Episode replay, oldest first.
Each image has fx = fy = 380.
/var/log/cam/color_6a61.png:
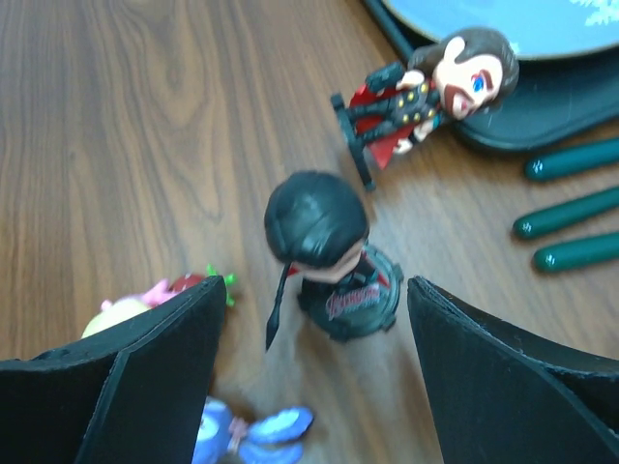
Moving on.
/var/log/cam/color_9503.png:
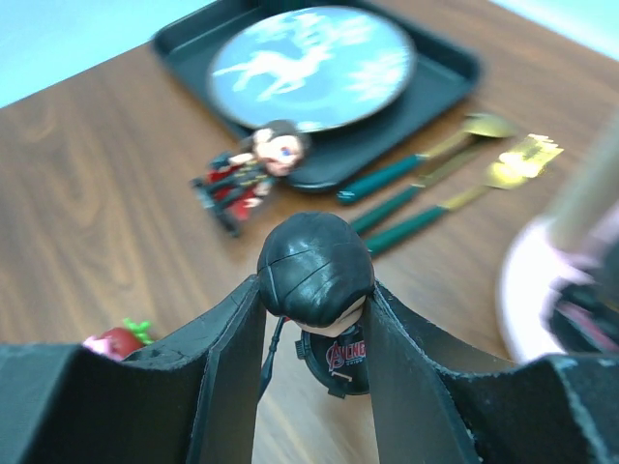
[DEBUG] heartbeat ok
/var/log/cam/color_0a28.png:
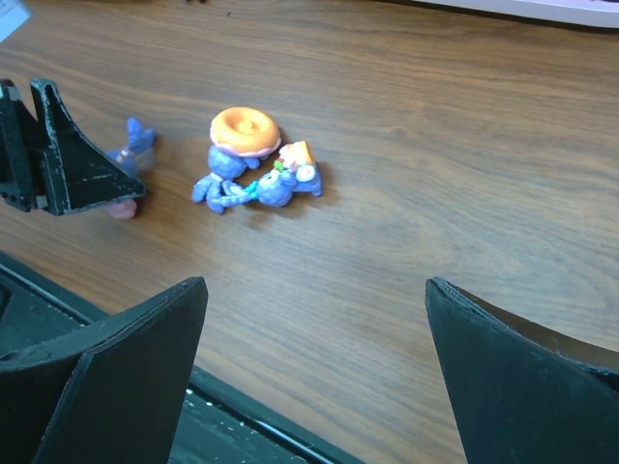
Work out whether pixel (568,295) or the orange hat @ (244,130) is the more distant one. orange hat @ (244,130)
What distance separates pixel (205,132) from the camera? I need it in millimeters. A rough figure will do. 382
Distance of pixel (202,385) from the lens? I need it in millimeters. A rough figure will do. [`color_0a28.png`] 333
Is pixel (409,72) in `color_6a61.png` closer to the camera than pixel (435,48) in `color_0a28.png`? yep
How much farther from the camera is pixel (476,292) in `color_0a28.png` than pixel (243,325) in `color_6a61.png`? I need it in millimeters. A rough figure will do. 65
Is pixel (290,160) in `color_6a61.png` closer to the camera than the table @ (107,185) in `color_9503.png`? yep
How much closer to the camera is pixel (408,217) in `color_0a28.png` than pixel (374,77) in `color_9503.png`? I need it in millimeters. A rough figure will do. 86
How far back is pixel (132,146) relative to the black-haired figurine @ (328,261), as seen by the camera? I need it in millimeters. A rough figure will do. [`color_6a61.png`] 150
